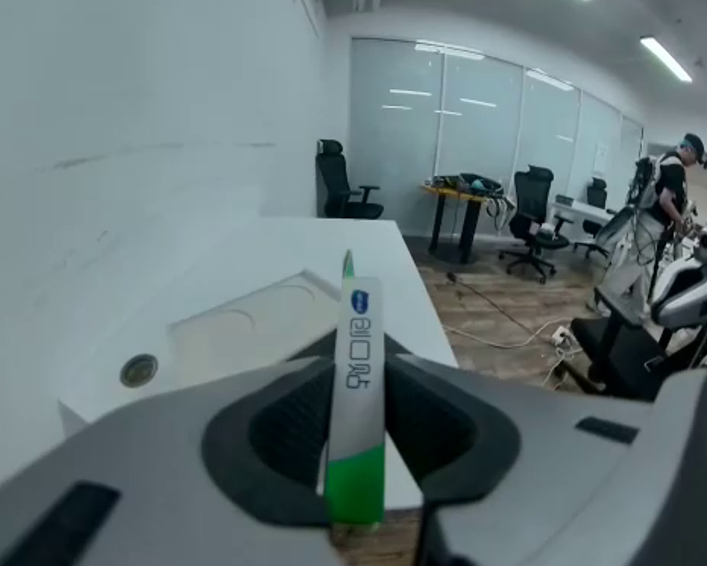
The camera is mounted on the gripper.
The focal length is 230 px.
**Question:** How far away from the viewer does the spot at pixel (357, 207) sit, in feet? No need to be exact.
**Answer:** approx. 8 feet

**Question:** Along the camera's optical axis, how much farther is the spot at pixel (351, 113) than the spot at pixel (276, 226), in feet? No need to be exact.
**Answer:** approx. 4 feet

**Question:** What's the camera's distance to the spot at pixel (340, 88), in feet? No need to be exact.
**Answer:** approx. 6 feet

